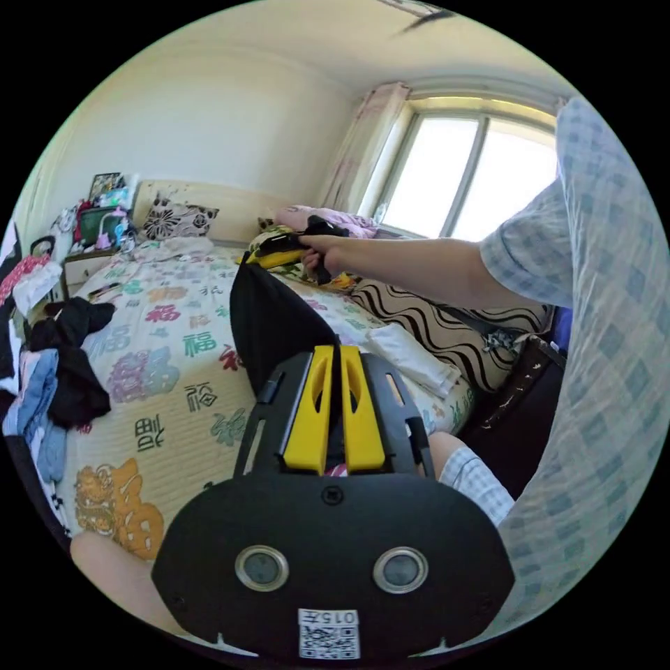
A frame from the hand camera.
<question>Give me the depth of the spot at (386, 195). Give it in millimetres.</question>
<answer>Around 1568 millimetres</answer>
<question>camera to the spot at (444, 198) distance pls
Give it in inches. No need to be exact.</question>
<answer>Around 48 inches</answer>
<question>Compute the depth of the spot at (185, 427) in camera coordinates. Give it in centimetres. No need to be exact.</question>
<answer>Around 27 centimetres</answer>
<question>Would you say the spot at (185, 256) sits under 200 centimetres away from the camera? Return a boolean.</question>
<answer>True</answer>
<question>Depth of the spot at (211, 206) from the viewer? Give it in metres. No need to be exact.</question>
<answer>Around 1.38 metres</answer>
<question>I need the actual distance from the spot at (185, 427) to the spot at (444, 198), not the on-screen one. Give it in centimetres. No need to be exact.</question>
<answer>Around 203 centimetres</answer>
